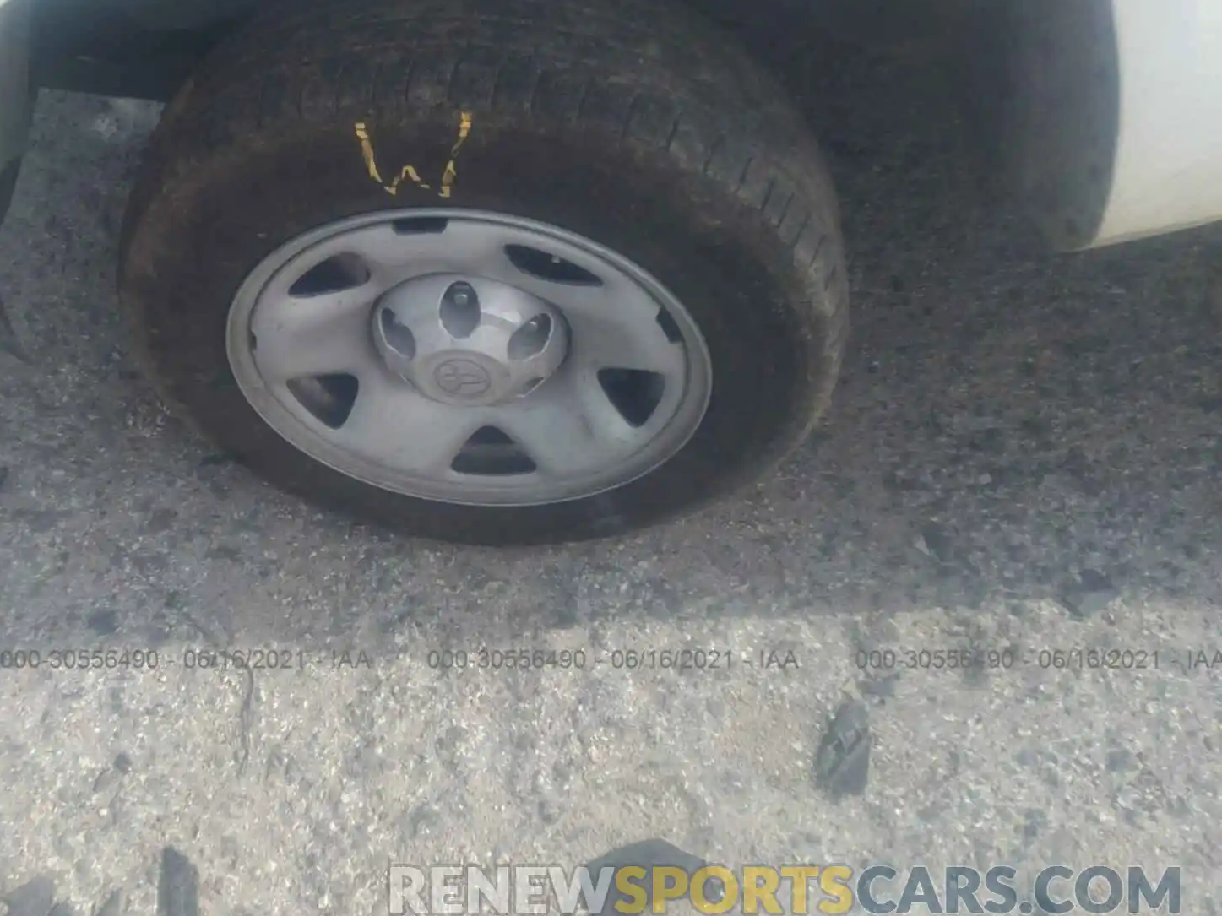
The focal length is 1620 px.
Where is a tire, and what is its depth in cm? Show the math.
Position in the image: (518, 159)
Endpoints: (144, 164), (844, 275)
Apparent size = √((844 - 144)² + (275 - 164)²) = 709 px
True size ≈ 66.0 cm
Distance from the camera = focal length × true size / apparent size = 1620 × 66.0 / 709 = 150.8 cm
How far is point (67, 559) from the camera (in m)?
1.867
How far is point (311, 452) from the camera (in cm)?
179.9
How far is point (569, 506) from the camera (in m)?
1.787
